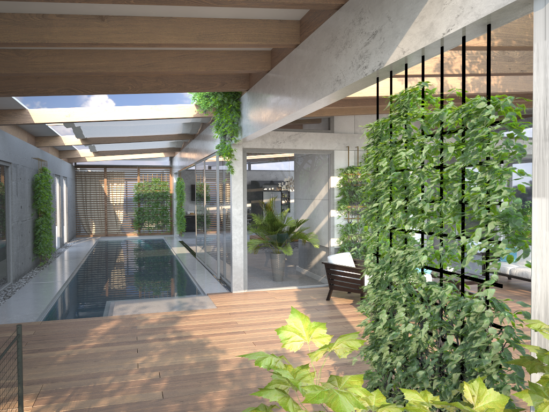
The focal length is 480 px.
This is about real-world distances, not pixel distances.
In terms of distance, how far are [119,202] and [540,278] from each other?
68.7 feet

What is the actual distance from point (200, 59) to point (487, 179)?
4.33 metres

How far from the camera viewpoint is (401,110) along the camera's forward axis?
3244mm

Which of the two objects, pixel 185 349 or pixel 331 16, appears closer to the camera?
pixel 331 16

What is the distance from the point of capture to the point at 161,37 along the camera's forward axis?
4.71m

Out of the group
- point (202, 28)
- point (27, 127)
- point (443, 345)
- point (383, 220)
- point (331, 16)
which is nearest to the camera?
point (443, 345)

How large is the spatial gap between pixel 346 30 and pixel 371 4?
432 mm

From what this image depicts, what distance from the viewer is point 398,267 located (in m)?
3.25

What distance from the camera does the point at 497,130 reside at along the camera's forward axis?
408 inches

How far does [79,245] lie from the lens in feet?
56.1

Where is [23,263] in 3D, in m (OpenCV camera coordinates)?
(-5.61, 1.29, 10.62)

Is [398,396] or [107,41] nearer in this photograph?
[398,396]

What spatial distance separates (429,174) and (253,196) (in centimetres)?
594

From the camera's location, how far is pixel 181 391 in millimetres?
4360

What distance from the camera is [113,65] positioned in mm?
5643

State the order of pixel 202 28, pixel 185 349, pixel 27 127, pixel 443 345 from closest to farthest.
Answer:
pixel 443 345 → pixel 202 28 → pixel 185 349 → pixel 27 127

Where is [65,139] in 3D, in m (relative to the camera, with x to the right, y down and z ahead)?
(-5.67, -1.79, 12.89)

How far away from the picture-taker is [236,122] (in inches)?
315

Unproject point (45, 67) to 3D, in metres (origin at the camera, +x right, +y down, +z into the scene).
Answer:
(-2.61, -1.58, 5.44)

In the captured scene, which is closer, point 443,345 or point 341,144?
point 443,345

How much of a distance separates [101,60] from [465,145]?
447cm

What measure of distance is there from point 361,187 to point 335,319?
3.47 m

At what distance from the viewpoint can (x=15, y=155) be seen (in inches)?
396
